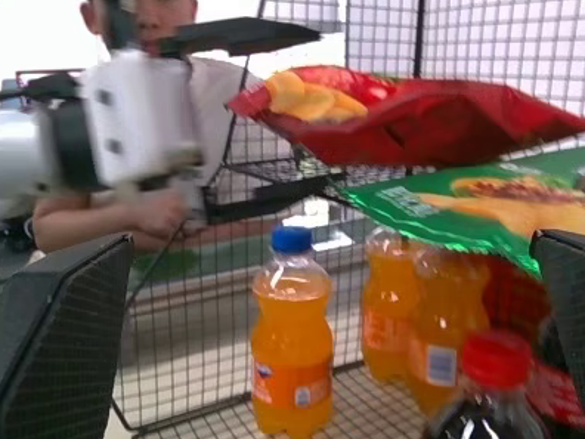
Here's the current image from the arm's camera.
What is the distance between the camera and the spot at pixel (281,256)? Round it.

Around 41 cm.

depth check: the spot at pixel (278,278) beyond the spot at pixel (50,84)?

Yes.

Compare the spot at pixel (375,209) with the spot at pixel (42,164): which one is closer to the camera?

The spot at pixel (375,209).

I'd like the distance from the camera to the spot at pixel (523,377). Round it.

Around 25 cm.

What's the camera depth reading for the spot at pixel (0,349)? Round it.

Around 6 cm.

